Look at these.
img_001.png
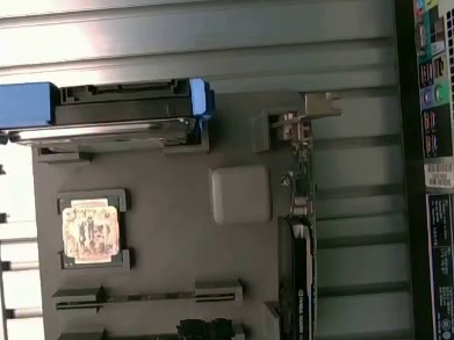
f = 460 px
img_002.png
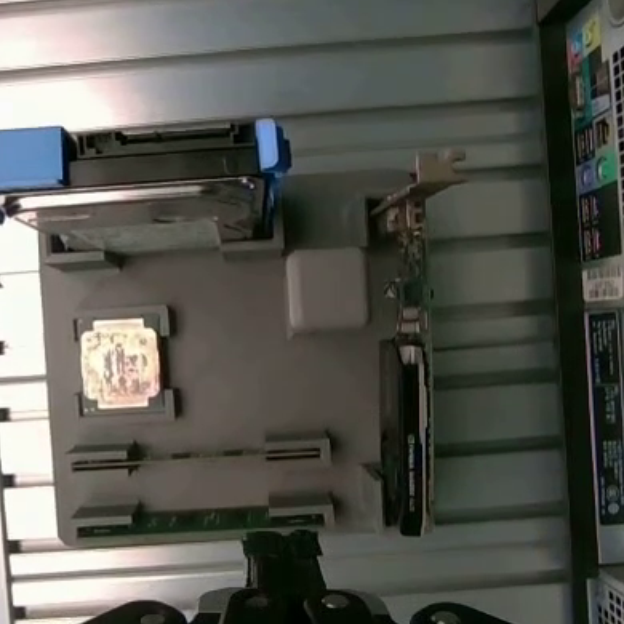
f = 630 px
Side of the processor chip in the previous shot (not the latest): left.
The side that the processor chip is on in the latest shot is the left.
